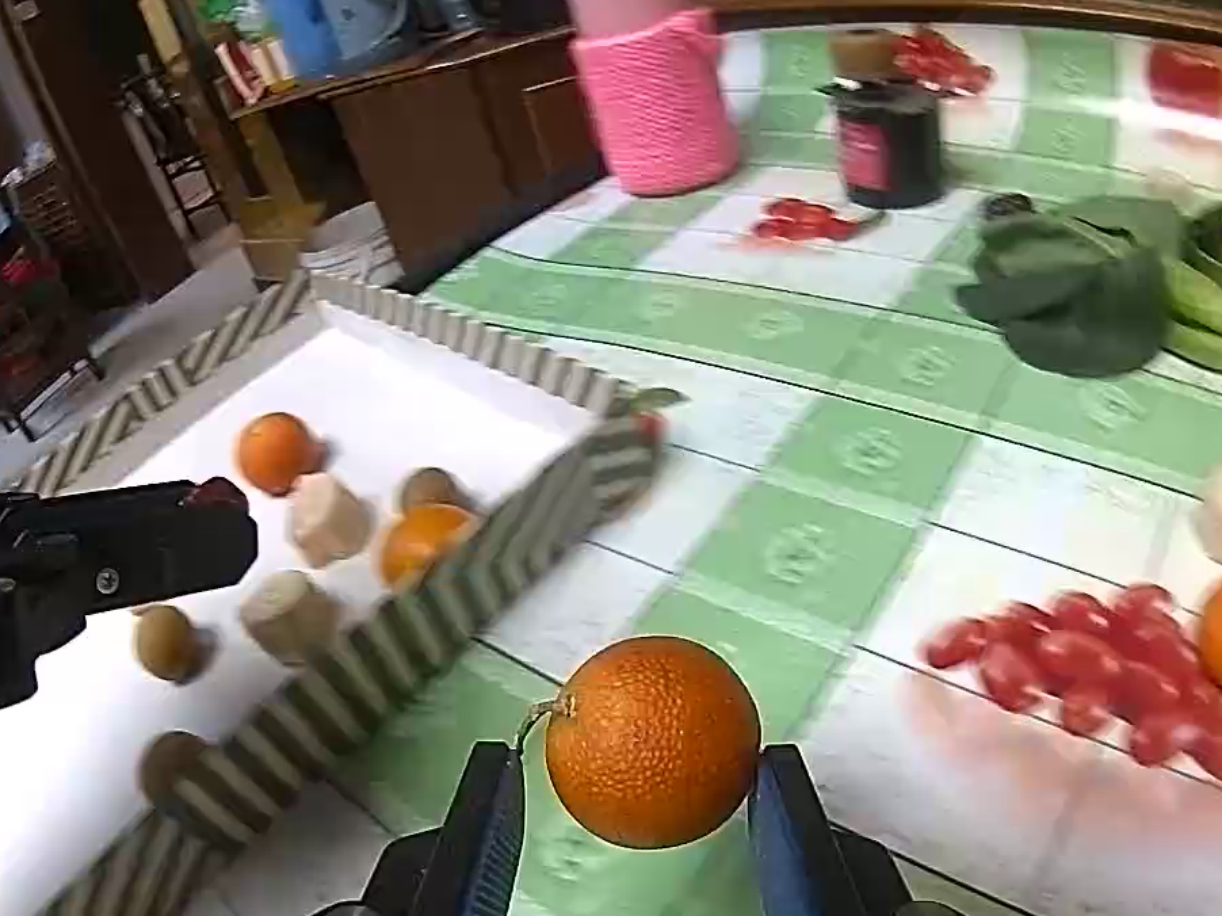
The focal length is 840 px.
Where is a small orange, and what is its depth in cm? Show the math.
Pixel: (431, 527)
Opposite edges: (381, 573), (450, 504)
Span in pixels = sqrt((450 - 381)^2 + (573 - 504)^2) = 98 px
Actual span: about 2.8 cm
Depth = focal length * actual span / span in pixels = 840 * 2.8 / 98 = 24.0 cm
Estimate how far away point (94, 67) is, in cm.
256.2
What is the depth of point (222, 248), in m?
3.357
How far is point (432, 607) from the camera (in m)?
0.220
